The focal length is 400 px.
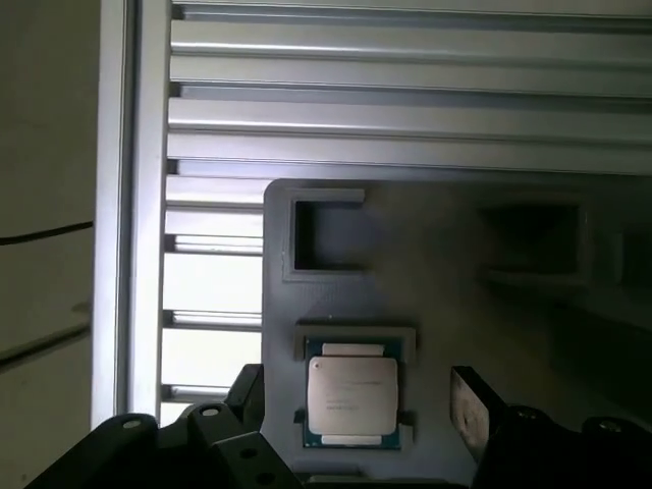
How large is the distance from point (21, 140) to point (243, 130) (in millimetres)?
1113

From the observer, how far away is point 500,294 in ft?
0.661

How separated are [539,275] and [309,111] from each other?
0.438ft

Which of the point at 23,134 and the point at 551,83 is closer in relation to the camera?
the point at 551,83

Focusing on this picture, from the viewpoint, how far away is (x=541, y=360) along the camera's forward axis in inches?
7.97

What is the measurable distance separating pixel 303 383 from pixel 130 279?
0.348 feet

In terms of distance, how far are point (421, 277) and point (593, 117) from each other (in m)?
0.122

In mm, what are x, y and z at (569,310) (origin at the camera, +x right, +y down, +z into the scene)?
(117, 29, 192)

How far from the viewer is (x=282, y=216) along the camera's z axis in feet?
0.652

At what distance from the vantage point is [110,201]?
0.208 metres

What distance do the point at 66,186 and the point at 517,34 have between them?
111.8 centimetres

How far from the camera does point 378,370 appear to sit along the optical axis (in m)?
0.189

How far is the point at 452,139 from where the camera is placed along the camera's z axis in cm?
20.7

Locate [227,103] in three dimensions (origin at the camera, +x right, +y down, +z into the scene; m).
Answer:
(-0.051, -0.075, 0.207)

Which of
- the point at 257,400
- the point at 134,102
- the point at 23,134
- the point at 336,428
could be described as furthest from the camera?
the point at 23,134

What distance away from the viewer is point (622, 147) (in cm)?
20.6

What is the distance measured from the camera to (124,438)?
0.311 feet

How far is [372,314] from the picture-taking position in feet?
0.662

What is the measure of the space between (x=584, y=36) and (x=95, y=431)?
10.48 inches

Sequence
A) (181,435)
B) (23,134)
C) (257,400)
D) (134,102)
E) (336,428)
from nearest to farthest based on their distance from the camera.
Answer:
(181,435)
(257,400)
(336,428)
(134,102)
(23,134)

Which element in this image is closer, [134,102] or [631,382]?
[631,382]

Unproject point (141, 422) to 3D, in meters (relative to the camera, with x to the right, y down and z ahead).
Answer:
(-0.048, 0.045, 0.104)

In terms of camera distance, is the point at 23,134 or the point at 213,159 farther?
the point at 23,134
